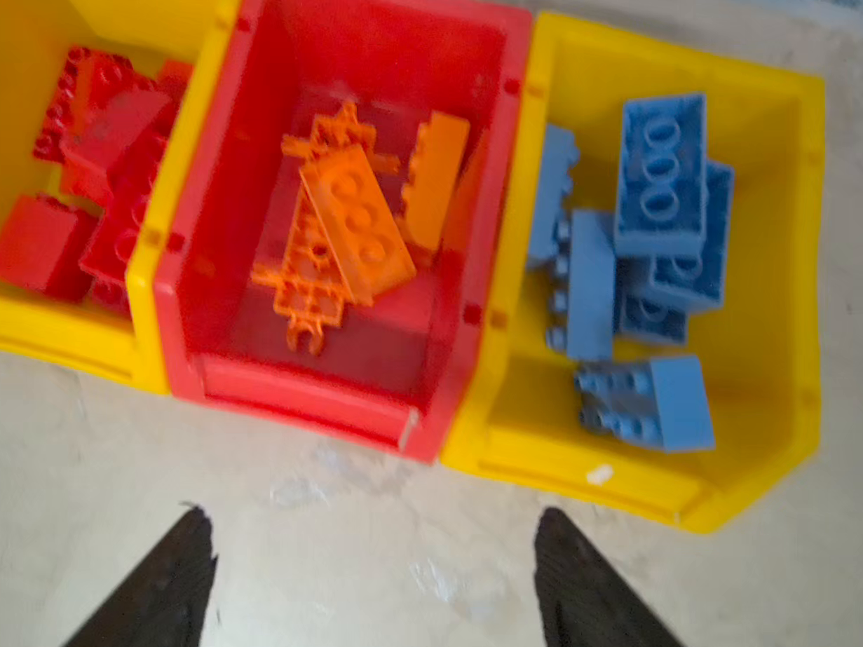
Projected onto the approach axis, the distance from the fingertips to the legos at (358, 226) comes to 14.7 cm.
